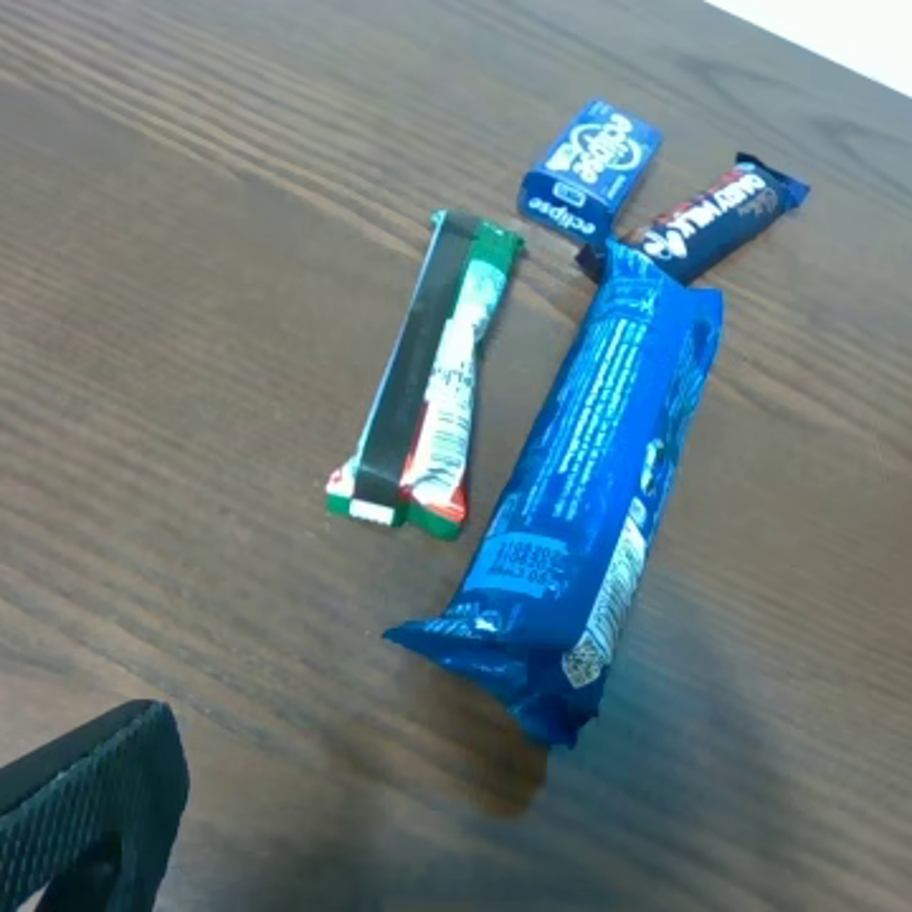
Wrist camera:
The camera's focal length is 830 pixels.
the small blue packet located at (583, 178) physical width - 4 centimetres
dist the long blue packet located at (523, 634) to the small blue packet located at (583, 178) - 21 centimetres
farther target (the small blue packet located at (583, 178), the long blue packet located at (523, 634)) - the small blue packet
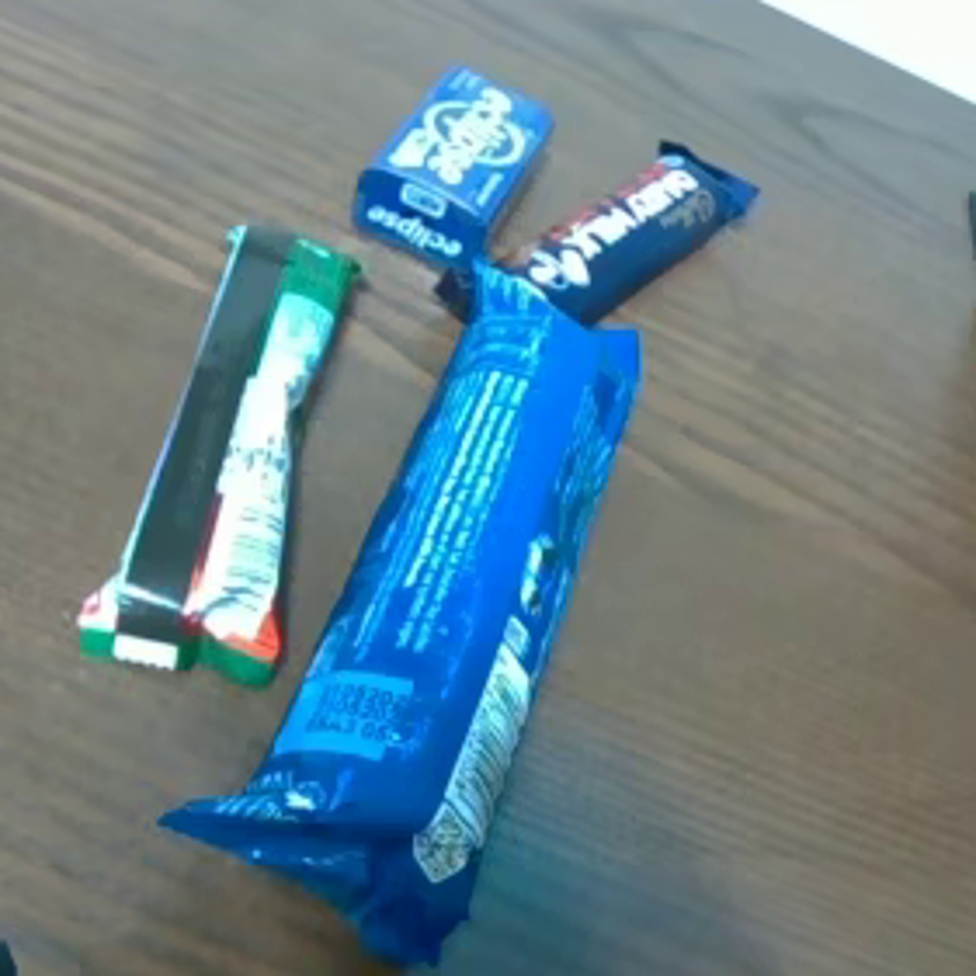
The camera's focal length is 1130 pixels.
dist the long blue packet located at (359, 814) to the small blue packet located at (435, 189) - 21 centimetres
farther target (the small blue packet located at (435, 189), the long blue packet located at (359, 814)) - the small blue packet
